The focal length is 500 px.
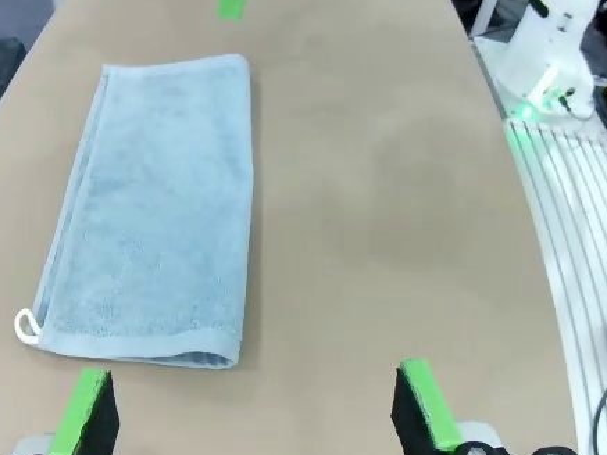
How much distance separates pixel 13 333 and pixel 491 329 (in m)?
0.404

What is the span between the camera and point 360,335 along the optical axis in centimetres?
40.0

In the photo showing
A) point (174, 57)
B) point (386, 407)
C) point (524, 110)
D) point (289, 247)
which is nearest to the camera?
point (386, 407)

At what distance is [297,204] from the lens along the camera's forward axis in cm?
46.7

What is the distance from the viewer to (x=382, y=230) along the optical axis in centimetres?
46.2

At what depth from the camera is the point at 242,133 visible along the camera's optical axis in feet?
1.653

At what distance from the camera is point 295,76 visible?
22.59 inches

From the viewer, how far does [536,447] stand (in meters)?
0.362

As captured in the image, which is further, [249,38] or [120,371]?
[249,38]

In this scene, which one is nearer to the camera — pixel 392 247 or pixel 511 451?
pixel 511 451

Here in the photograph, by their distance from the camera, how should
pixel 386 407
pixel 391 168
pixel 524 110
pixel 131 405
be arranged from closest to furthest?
pixel 131 405, pixel 386 407, pixel 391 168, pixel 524 110

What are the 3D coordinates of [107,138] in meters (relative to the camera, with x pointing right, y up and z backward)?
(-0.197, 0.092, -0.480)

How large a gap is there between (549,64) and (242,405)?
0.752 metres

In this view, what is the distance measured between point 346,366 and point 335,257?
10.0 centimetres

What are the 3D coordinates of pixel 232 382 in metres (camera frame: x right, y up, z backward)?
(-0.052, -0.116, -0.362)

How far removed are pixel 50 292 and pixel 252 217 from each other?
18.9cm

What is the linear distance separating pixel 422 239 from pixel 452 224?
0.040 meters

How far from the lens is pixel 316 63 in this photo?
23.39 inches

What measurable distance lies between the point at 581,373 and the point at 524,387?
24.1cm

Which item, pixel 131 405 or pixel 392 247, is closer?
pixel 131 405

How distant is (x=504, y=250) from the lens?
472mm

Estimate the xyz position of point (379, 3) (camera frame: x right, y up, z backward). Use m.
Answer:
(0.121, 0.338, -0.709)

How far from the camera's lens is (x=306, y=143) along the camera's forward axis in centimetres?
51.3
